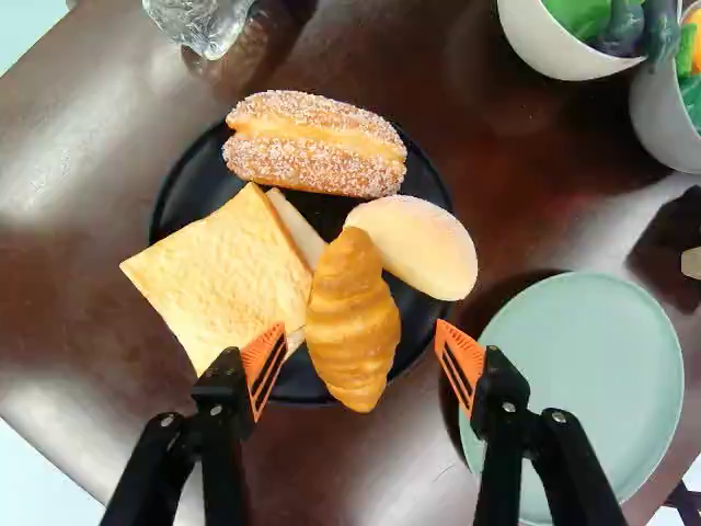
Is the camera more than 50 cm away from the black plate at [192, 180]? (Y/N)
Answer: N
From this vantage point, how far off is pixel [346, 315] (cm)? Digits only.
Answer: 16.6
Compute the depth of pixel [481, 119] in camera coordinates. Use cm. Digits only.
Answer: 25.3
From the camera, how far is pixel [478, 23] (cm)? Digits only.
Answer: 25.1
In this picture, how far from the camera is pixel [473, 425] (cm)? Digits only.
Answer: 12.7
